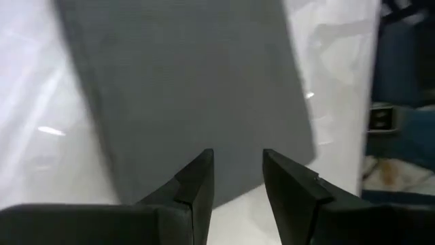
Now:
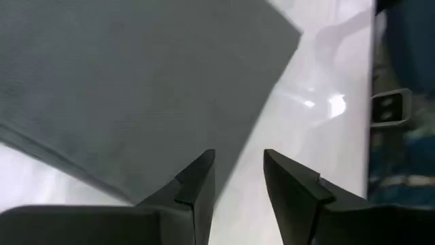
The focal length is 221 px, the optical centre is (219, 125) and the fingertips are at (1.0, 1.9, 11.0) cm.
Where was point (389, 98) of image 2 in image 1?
[382, 111]
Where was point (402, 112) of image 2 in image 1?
[392, 123]
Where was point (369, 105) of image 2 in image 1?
[366, 115]
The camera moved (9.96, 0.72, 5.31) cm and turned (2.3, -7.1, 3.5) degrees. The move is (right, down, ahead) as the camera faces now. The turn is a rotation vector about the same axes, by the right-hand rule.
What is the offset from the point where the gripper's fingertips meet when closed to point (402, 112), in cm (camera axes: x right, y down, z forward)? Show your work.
Same point in image 1: (392, 123)
Lens distortion: small
Without the rotation = (392, 123) rotated by (-2.3, 7.1, -3.5) degrees = (441, 119)
Parallax in x = 441 - 402 = 39 px
Pixels from centre = 441 - 219 = 222 px
Depth = (focal length * move right - pixels from centre * move ahead) / parallax = (221 * 9.96 - 222 * 5.31) / 39 = (2201.16 - 1178.82) / 39 = 1022.34 / 39 = 26.2 cm
Right of the camera ≈ 22.1 cm
Down from the camera ≈ -1.5 cm
Offset = (right, down, depth) - fingertips = (22.1, -1.5, 26.2) - (1.0, 1.9, 11.0) = (21.1, -3.4, 15.2) cm
Between the fingers? no
